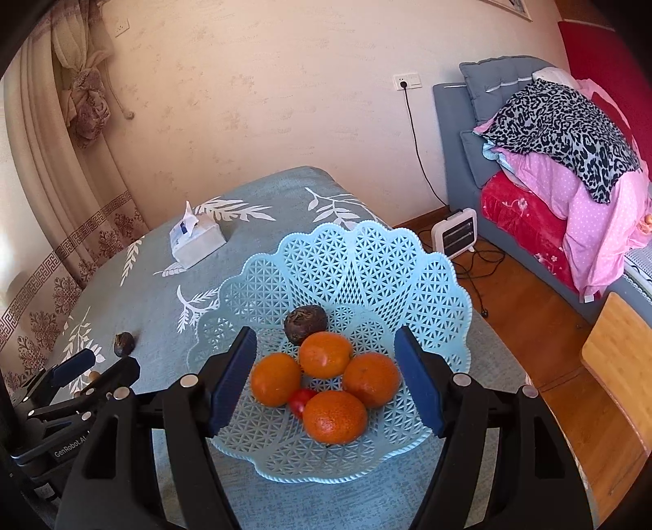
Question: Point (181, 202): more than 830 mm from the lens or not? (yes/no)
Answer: Yes.

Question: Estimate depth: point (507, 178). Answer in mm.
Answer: 954

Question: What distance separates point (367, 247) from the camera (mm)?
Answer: 229

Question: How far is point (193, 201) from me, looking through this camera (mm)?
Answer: 1085

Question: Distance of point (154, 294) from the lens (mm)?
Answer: 365

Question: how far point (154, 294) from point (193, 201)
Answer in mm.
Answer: 880

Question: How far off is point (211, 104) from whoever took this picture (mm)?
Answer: 876

